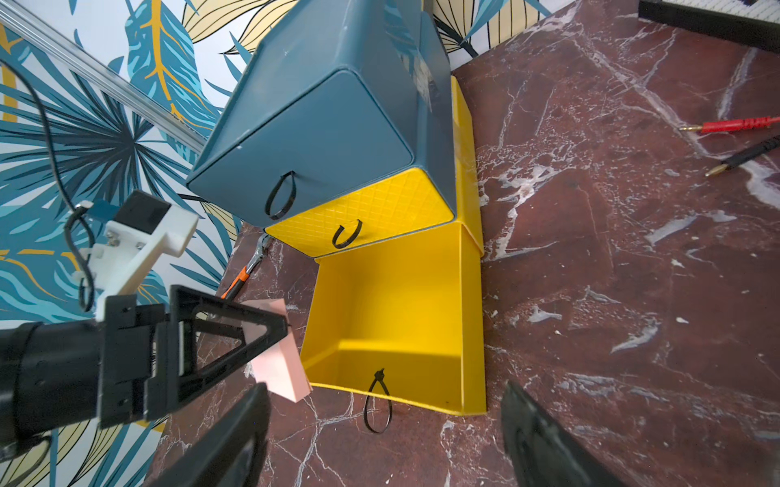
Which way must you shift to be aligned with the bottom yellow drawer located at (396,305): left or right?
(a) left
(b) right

b

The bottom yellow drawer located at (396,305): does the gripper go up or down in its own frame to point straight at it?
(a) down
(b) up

a

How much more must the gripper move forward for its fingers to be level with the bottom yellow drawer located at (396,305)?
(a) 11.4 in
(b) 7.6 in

b

